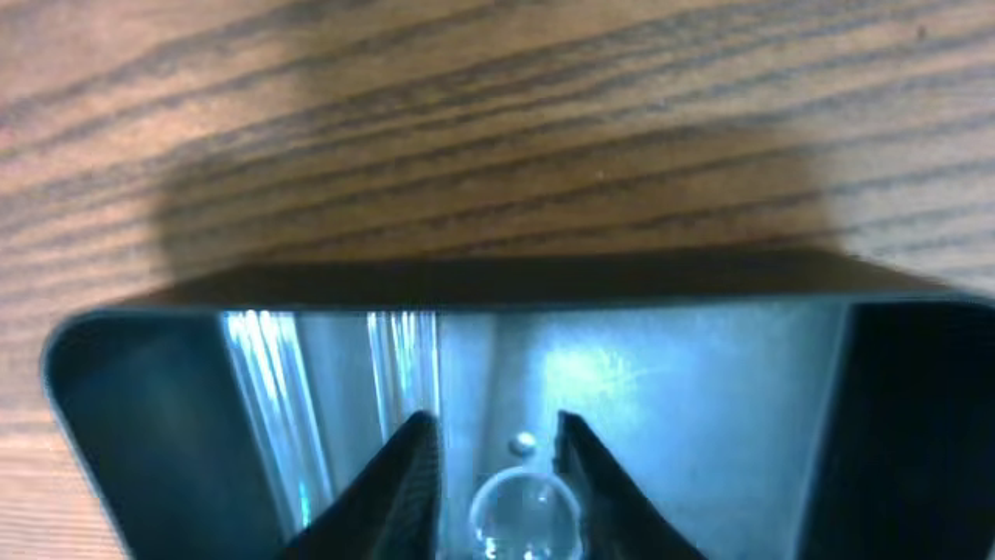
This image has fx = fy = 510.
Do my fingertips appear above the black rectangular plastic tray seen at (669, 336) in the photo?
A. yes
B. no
B

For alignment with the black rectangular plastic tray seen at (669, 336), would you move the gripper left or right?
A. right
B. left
A

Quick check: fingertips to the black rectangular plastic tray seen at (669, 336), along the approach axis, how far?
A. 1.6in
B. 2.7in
A

